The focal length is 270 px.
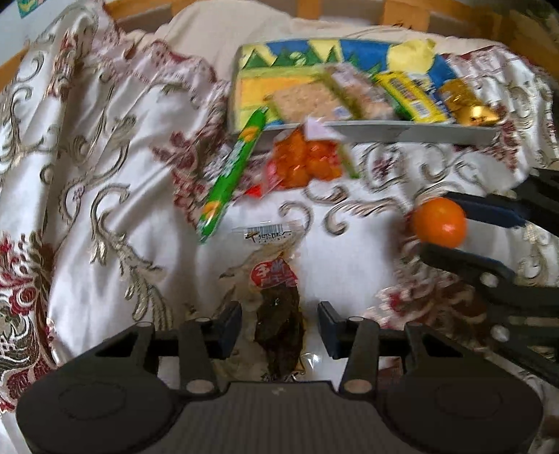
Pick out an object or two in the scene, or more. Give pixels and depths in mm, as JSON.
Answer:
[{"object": "long green packet", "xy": [233, 169], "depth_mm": 234}]

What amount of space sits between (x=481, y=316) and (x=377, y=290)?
99 millimetres

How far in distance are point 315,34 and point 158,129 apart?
0.348 meters

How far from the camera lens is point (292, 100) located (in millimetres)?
311

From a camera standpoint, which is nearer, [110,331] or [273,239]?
[110,331]

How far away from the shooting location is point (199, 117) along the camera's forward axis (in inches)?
12.57

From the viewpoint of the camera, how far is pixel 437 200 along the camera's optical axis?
14.1 cm

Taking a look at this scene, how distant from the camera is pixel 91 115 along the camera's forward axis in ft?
0.948

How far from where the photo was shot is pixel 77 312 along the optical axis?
0.150m

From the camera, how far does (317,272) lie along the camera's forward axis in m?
0.197

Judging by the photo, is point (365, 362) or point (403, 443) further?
point (365, 362)

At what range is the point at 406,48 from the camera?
1.239ft

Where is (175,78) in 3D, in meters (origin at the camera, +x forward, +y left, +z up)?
(0.315, 0.145, 0.209)

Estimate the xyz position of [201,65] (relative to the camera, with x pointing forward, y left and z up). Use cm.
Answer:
(35.5, 12.1, 25.6)

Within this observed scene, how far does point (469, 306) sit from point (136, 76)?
472 millimetres

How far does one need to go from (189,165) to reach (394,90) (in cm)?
27.9

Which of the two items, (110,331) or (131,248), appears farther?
(131,248)

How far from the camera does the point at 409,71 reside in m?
0.374
